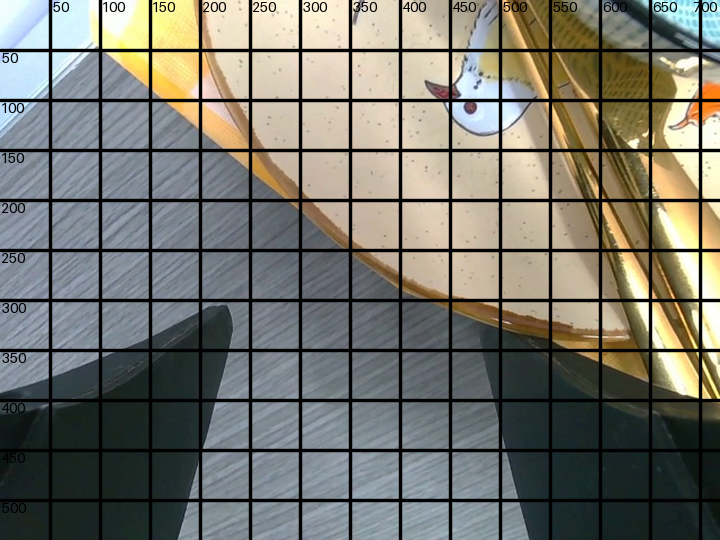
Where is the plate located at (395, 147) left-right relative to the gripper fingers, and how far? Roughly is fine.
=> right 0.01 meters
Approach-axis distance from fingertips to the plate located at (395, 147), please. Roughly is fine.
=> 0.01 meters
